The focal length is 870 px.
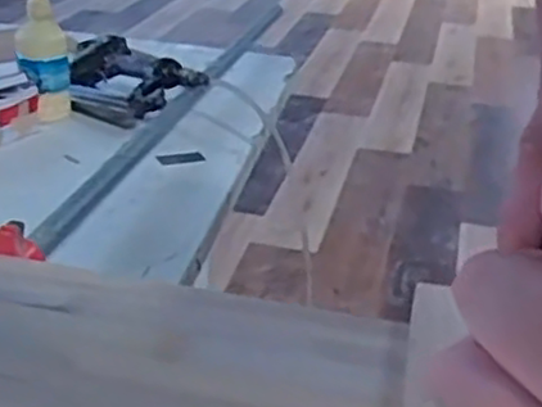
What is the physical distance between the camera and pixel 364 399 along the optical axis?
1.829ft

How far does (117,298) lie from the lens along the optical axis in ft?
2.157

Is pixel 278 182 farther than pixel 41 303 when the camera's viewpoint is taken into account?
Yes

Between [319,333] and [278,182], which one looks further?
[278,182]

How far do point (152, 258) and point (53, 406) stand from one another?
389 millimetres

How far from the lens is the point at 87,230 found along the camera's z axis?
0.932m

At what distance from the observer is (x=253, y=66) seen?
1.456m

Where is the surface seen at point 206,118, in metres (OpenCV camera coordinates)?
(-0.090, -0.117, 1.209)

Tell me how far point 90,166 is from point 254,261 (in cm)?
123.8

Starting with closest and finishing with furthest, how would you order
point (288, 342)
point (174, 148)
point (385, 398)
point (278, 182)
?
point (385, 398) → point (288, 342) → point (174, 148) → point (278, 182)

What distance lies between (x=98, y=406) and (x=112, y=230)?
44.1 cm

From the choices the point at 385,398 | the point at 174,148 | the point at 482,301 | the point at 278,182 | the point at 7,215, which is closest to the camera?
the point at 482,301

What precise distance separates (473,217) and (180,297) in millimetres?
2099

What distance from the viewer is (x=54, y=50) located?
1.185 m

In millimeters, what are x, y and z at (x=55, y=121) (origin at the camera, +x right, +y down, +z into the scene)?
(-293, -112, 1178)

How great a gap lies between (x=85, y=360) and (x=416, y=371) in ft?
0.739

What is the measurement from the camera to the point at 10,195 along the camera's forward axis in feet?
3.278

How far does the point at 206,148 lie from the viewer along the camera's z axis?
1.153m

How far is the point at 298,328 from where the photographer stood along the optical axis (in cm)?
64.2

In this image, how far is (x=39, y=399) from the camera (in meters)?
0.514

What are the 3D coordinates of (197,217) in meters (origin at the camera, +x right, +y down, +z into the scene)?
(-0.085, 0.016, 0.999)

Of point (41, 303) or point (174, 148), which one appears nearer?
point (41, 303)

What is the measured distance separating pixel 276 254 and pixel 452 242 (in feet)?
1.840
